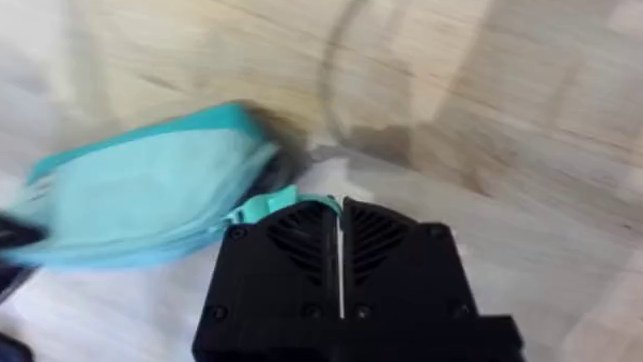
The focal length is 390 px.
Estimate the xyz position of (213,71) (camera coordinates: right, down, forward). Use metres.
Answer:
(-0.073, -0.074, 0.265)

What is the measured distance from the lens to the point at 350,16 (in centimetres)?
22.6

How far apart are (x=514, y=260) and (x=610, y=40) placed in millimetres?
139

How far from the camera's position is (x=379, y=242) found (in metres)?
0.146

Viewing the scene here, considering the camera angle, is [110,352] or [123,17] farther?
[110,352]

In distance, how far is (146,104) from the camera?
29.1 centimetres

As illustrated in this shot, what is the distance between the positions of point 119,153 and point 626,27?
0.290m

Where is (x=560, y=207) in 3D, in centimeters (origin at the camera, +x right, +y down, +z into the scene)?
(14.4, 1.6, 23.1)

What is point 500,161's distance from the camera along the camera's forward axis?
232mm

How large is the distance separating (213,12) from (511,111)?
193 millimetres

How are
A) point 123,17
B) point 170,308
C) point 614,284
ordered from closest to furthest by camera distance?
1. point 614,284
2. point 123,17
3. point 170,308

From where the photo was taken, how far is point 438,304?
0.371ft

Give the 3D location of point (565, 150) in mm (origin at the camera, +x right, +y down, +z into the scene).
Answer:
(139, -17, 218)

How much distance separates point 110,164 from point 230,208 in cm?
8.9

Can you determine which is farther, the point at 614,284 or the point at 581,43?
the point at 614,284

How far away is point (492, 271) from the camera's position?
0.856 ft

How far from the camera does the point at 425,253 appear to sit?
0.133 meters

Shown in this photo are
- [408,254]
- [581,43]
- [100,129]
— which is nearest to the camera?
[408,254]

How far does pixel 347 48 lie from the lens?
234mm

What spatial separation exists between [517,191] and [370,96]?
0.349 feet

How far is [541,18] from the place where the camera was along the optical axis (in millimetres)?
199

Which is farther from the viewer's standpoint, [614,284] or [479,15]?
[614,284]

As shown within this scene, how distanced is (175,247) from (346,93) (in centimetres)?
13.4
